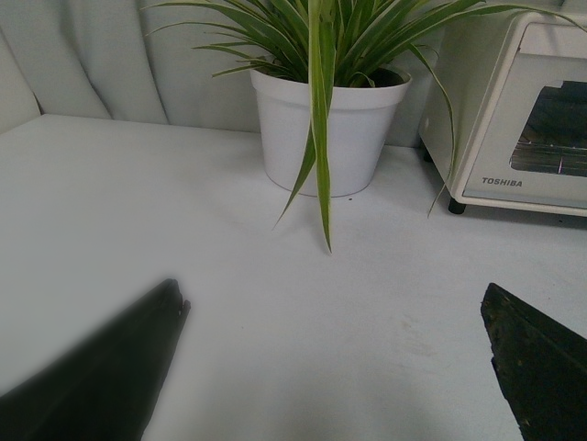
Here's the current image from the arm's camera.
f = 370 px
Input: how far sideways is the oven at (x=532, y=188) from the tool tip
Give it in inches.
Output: Right by 9.0 inches
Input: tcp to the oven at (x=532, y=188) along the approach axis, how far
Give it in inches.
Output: Around 9.9 inches
